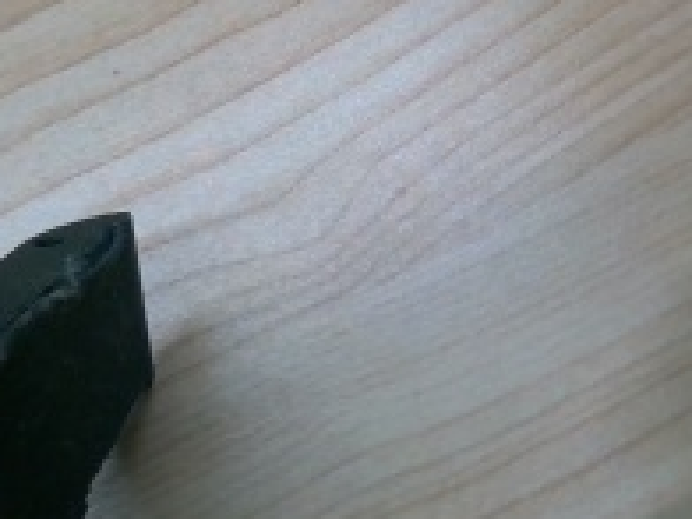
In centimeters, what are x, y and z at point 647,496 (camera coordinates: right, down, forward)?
(3.7, 2.9, 8.9)

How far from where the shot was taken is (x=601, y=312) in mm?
100

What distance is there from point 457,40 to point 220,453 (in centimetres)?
7.1

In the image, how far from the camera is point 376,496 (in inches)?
3.63

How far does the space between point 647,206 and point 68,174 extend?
0.272ft

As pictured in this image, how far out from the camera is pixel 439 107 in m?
0.115

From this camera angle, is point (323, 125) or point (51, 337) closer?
point (51, 337)

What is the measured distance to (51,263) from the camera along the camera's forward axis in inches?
3.19

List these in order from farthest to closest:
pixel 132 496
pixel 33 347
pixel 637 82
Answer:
pixel 637 82 > pixel 132 496 > pixel 33 347

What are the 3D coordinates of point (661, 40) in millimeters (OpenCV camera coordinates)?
(50, -35, 117)

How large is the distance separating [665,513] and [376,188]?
0.057 meters

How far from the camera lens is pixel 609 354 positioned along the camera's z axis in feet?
0.318

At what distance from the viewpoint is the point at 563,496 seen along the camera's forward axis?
0.296 ft

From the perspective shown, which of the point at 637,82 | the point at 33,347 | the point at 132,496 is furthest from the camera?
the point at 637,82

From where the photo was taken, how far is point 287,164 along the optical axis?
4.43 inches

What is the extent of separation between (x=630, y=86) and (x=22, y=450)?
95 millimetres

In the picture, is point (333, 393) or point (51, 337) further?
point (333, 393)

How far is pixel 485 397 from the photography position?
96 millimetres

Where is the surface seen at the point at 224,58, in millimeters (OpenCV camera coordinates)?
(-19, -31, 122)

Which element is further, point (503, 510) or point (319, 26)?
point (319, 26)

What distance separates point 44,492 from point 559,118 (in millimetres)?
84

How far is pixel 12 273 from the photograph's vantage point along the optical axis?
7.9cm
